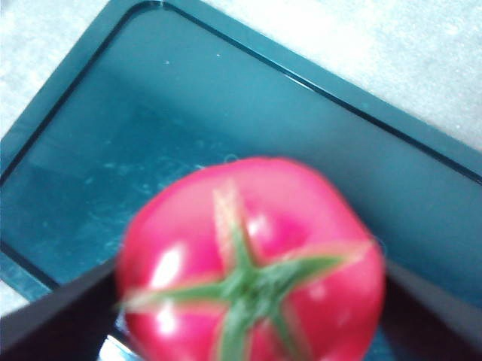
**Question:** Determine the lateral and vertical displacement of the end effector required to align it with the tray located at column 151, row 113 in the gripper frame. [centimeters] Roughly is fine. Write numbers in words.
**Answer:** left by five centimetres and up by four centimetres

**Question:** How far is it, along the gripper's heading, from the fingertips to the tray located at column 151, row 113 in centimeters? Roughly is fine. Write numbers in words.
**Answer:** six centimetres

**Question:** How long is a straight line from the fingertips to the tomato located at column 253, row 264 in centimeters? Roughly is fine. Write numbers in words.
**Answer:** four centimetres

